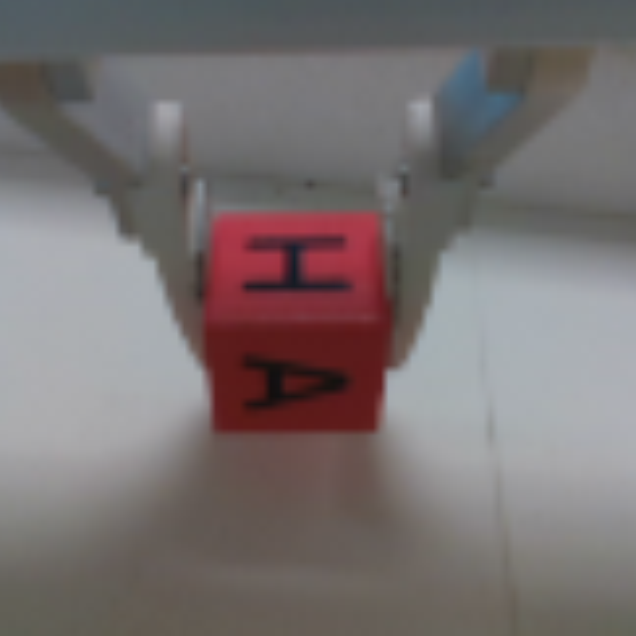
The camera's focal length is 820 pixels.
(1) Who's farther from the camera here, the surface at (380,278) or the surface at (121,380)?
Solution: the surface at (121,380)
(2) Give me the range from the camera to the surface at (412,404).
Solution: about 0.226 m
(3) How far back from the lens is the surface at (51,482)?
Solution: about 0.192 m
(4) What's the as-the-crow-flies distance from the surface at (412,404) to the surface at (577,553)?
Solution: about 0.057 m
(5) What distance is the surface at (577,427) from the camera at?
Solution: about 0.225 m
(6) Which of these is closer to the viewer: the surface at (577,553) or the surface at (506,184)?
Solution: the surface at (577,553)
